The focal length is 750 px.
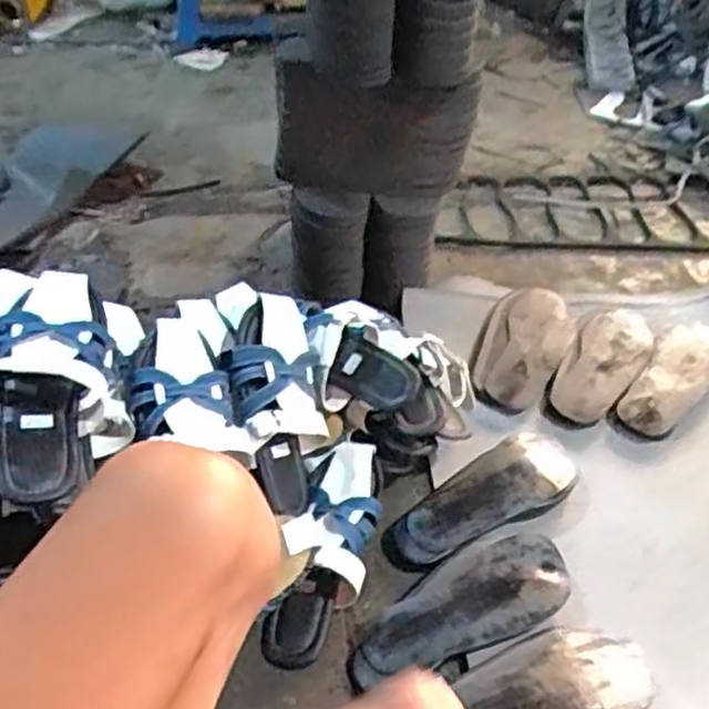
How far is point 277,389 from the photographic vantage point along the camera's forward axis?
758 millimetres

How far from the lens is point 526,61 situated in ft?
5.71

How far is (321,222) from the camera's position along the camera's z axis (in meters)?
1.00

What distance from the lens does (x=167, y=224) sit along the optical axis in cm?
124.6

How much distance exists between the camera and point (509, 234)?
125.1cm

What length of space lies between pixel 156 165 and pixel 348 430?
0.77 metres

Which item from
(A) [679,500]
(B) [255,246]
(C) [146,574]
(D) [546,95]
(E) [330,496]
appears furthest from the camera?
(D) [546,95]

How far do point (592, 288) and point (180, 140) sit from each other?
0.81 m

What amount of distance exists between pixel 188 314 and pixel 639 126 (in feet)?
3.80

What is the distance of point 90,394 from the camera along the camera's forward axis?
0.64 m

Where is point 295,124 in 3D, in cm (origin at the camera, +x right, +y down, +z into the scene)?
(-7.6, -29.3, 95.4)

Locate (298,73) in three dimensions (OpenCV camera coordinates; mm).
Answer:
(-68, -342, 909)

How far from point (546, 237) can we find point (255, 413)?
0.71 meters

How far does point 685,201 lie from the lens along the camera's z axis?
131.1 centimetres

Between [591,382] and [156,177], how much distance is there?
85.4 cm

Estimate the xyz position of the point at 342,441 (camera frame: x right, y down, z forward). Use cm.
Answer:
(-1.3, 9.7, 83.4)

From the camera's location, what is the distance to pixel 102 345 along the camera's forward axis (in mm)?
687

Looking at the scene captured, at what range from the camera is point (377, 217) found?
0.97 metres

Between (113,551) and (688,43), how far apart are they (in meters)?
1.70

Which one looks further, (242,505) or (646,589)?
(646,589)

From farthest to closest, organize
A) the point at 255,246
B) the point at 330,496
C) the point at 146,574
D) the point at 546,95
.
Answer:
1. the point at 546,95
2. the point at 255,246
3. the point at 330,496
4. the point at 146,574

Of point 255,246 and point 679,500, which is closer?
point 679,500

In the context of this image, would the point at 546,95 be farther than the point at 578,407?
Yes
